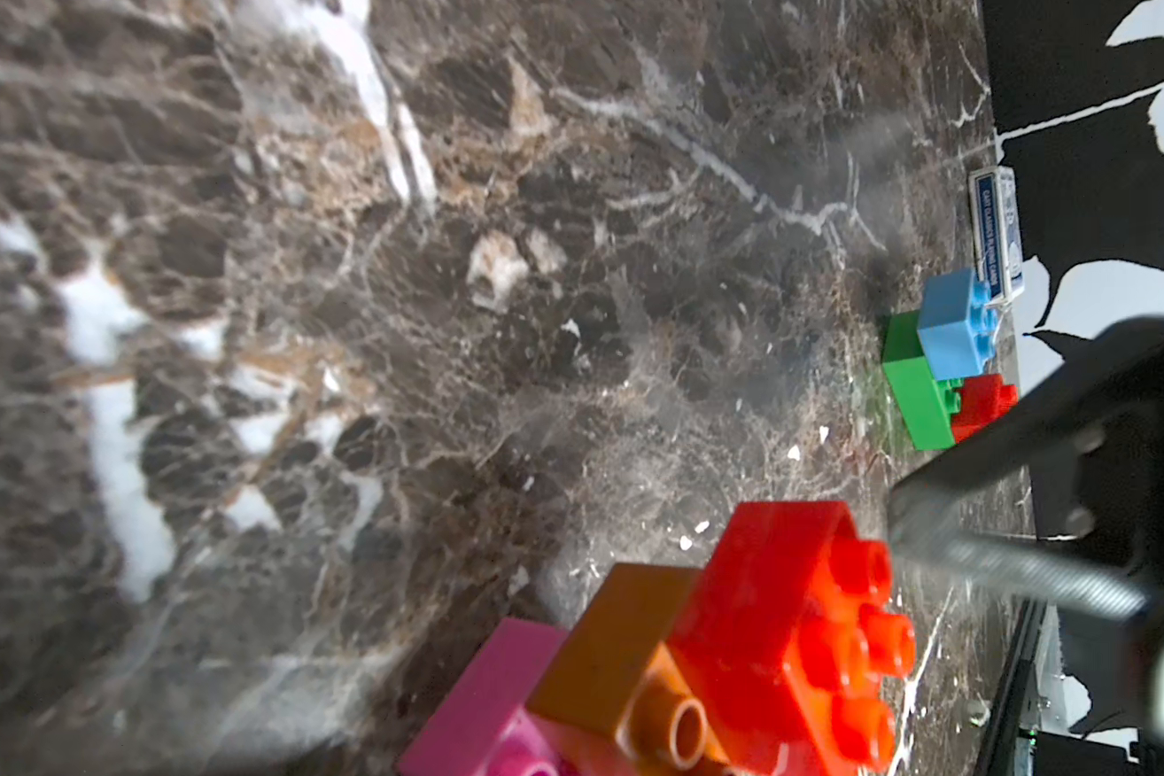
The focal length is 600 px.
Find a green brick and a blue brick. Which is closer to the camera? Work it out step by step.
Green brick: pixel (930, 402), depth ≈ 29.6 cm
Blue brick: pixel (959, 322), depth ≈ 25.6 cm
Compare the depths: 25.6 < 29.6
Answer: blue brick
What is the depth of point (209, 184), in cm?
8.4
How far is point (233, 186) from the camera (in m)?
0.09
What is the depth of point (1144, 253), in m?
0.55
